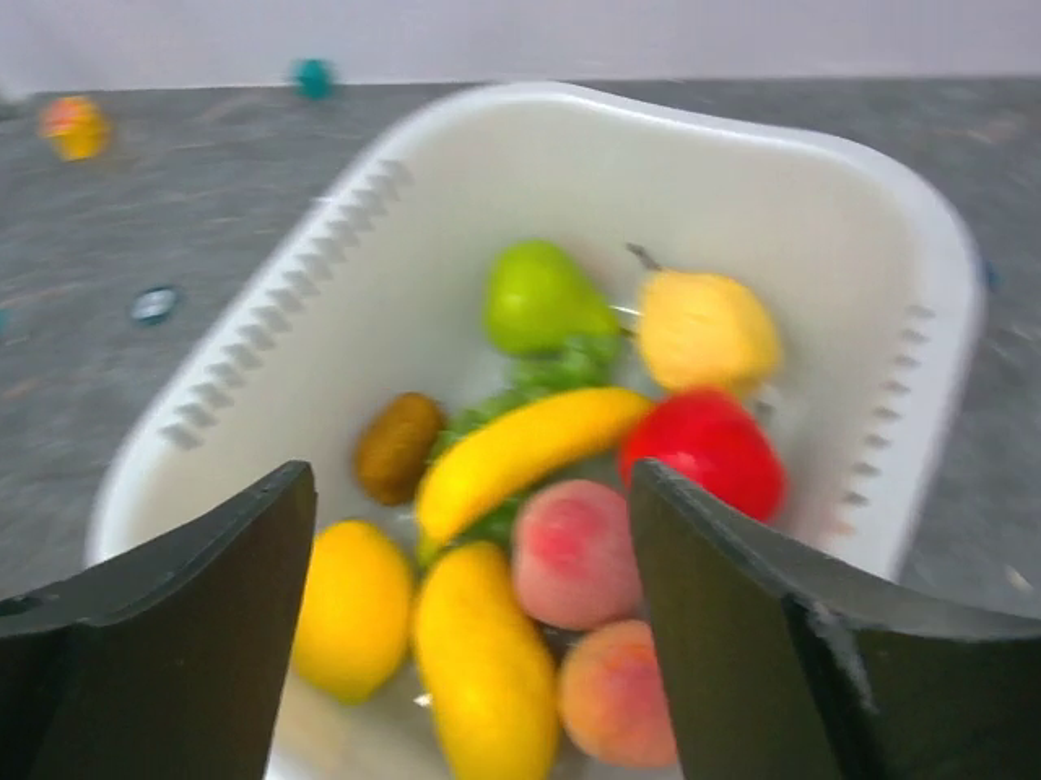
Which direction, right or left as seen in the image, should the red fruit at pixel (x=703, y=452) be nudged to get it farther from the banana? Right
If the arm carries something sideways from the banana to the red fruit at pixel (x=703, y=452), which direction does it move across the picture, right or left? Right
